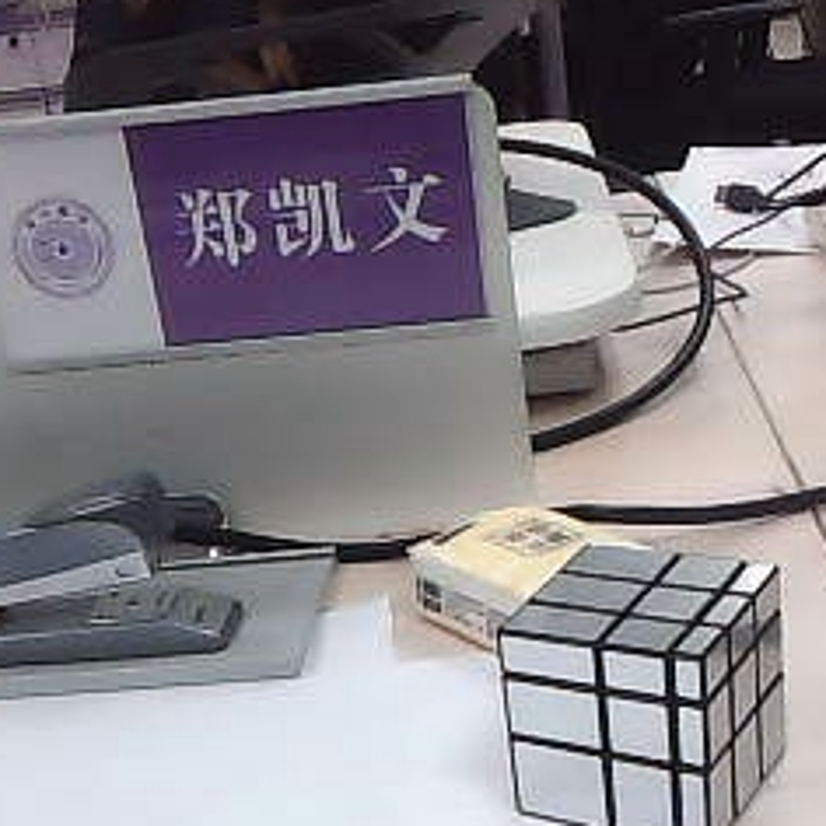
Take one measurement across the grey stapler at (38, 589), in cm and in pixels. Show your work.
True span ≈ 5.0 cm
Edge pixels: (33, 517), (45, 663)
Span in the image = sqrt((45 - 33)^2 + (663 - 517)^2) = 146 px
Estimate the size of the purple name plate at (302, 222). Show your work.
True span ≈ 11.7 cm
Edge pixels: (146, 237), (473, 206)
Span in the image = sqrt((473 - 146)^2 + (237 - 206)^2) = 328 px
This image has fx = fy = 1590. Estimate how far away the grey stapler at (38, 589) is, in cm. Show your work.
Distance = focal length * true span / span in the image = 1590 * 5.0 / 146 = 54.5 cm
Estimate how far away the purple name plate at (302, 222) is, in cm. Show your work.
Distance = focal length * true span / span in the image = 1590 * 11.7 / 328 = 56.7 cm
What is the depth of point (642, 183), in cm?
82.8
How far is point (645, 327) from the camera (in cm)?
81.5
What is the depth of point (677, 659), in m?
0.387
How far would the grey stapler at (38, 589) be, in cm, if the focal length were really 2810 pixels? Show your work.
Distance = focal length * true span / span in the image = 2810 * 5.0 / 146 = 96.2 cm
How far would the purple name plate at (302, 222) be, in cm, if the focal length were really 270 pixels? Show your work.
Distance = focal length * true span / span in the image = 270 * 11.7 / 328 = 9.6 cm
